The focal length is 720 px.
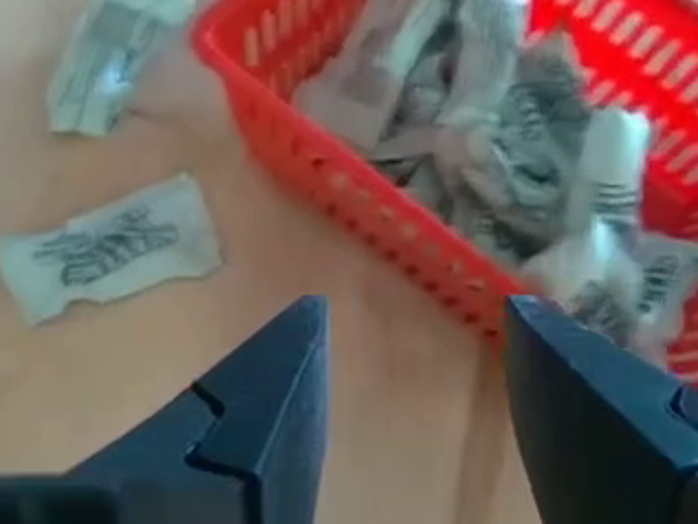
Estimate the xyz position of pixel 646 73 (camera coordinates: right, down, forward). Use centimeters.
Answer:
(9.1, -5.8, 21.4)

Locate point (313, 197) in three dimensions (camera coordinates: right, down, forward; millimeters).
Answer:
(-10, -19, 203)

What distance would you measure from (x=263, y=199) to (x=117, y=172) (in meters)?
0.042

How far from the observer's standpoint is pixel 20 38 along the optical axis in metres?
0.212

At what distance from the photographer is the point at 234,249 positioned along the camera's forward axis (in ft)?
0.668

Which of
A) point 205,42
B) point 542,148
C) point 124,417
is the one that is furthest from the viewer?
point 542,148

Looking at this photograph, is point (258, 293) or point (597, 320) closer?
point (597, 320)

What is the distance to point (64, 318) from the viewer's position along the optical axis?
0.617 ft

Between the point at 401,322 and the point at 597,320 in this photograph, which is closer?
the point at 597,320

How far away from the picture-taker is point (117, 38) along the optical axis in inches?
8.22

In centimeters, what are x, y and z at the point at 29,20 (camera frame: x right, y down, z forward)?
(-9.7, -7.3, 21.5)

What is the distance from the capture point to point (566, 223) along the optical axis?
168 millimetres

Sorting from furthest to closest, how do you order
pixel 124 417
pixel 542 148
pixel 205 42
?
pixel 542 148 > pixel 124 417 > pixel 205 42

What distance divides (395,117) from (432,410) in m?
0.083

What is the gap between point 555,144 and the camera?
0.674 ft

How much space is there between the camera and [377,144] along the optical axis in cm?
20.5

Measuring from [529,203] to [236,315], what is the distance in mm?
84

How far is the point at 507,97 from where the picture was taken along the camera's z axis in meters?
0.204

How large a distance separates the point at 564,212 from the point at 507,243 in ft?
0.074

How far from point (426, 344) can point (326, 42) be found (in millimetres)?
96

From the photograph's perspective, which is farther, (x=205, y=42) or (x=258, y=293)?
(x=258, y=293)

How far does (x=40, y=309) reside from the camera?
18.4cm
